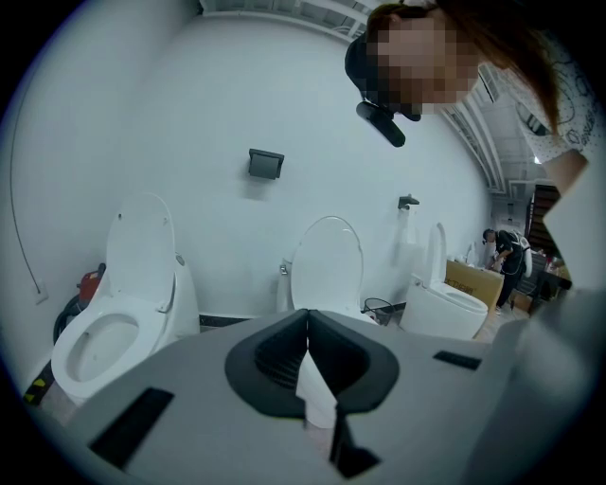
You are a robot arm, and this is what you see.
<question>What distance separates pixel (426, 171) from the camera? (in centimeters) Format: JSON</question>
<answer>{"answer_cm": 104.7}</answer>
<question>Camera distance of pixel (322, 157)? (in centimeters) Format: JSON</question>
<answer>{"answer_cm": 78.6}</answer>
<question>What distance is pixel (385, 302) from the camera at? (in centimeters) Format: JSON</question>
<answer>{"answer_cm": 119.1}</answer>
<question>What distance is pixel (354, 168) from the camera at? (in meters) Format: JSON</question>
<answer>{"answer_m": 0.853}</answer>
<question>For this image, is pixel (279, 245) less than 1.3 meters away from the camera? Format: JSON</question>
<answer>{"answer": true}</answer>
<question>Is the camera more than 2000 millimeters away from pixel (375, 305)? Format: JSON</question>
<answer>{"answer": false}</answer>
